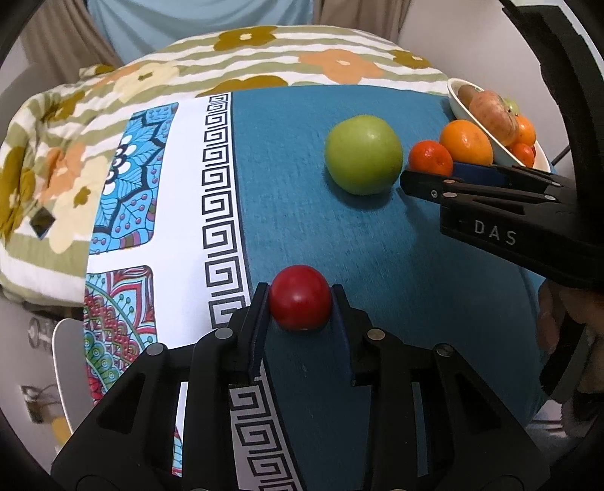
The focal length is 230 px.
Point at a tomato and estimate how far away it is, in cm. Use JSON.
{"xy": [298, 294], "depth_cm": 9.8}
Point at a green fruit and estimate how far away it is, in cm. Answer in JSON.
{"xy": [363, 150], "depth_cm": 12.5}
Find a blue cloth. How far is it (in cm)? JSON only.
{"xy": [422, 285], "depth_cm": 13.4}
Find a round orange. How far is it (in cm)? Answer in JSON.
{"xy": [466, 142], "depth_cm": 14.9}
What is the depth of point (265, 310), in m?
0.095
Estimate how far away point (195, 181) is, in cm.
16.0
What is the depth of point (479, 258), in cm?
14.4
